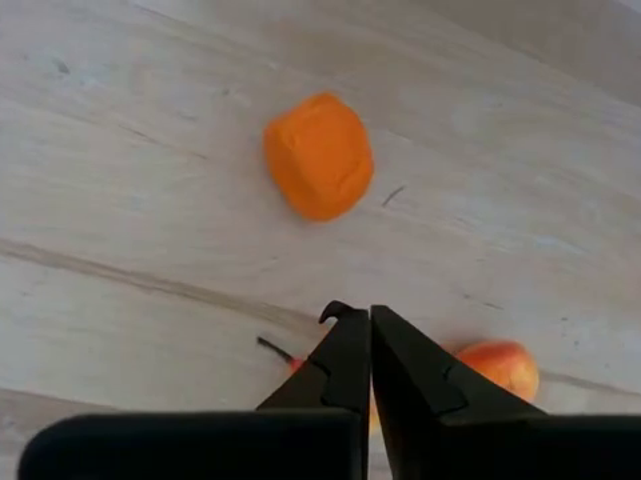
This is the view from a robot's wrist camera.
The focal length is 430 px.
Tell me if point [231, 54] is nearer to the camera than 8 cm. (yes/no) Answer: no
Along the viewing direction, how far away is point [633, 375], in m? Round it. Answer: 0.21 m
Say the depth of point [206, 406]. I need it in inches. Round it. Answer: 7 in
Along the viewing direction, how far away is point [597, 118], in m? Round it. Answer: 0.21 m
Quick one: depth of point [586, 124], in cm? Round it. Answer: 21 cm
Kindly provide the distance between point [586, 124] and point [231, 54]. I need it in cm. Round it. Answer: 17 cm
